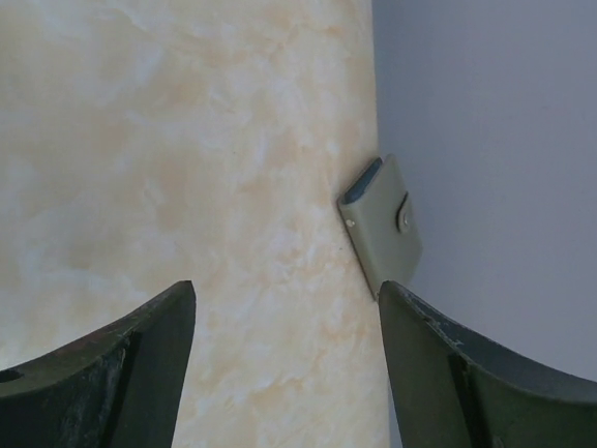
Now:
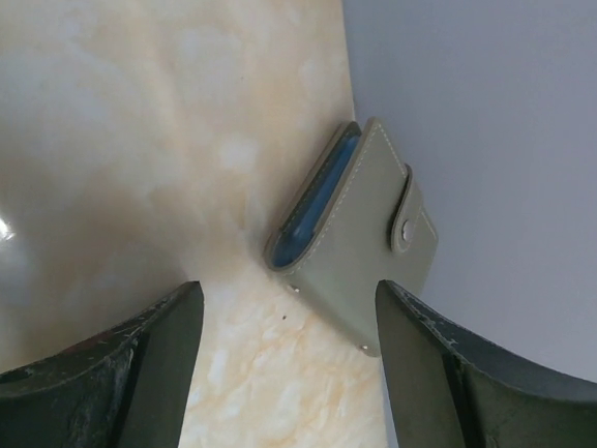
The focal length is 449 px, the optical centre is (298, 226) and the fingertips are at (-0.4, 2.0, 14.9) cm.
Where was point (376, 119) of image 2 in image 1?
[391, 154]
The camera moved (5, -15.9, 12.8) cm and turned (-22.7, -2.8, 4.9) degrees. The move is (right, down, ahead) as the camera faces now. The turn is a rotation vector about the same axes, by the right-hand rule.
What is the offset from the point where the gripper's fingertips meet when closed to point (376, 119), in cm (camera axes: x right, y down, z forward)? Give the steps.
In image 1: (391, 154)
Lens distortion: small
Without the rotation = (391, 154) rotated by (22.7, 2.8, -4.9) degrees = (416, -66)
Disparity in y = -66 − 119 = -185 px
Pixels from centre = -66 − 226 = -292 px
Depth = (focal length × move down − pixels from centre × move ahead) ÷ disparity = (449 × (-15.9) − (-292) × 12.8) ÷ (-185) = (-7139.1 − (-3737.6)) ÷ (-185) = -3401.5 ÷ (-185) = 18.4 cm
Right of the camera = (x − centre x) × depth ÷ focal length = (376 − 298) × 18.4 ÷ 449 = 3.2 cm
Down from the camera = (y − centre y) × depth ÷ focal length = (119 − 226) × 18.4 ÷ 449 = -4.4 cm
Offset = (right, down, depth) − fingertips = (3.2, -4.4, 18.4) − (-0.4, 2.0, 14.9) = (3.6, -6.4, 3.5) cm
Is that point where the fingertips would close? no
